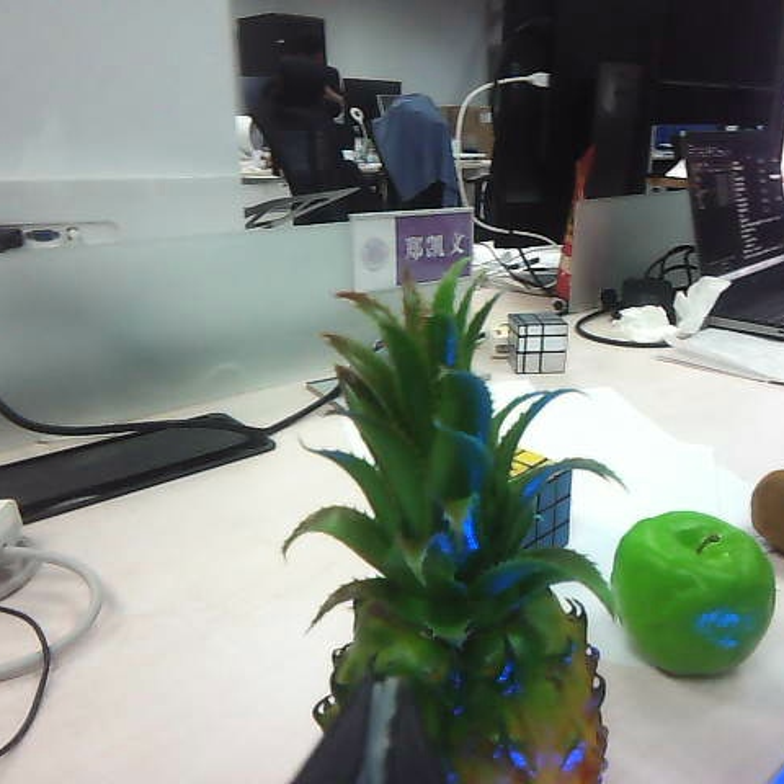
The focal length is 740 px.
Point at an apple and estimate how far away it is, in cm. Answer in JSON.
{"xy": [693, 580], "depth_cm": 35.5}
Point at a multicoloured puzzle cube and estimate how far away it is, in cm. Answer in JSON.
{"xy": [536, 338], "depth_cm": 82.3}
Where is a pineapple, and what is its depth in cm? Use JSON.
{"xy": [461, 616], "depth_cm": 20.3}
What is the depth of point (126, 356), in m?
0.69
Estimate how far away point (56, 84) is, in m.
0.71
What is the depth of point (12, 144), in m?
0.71
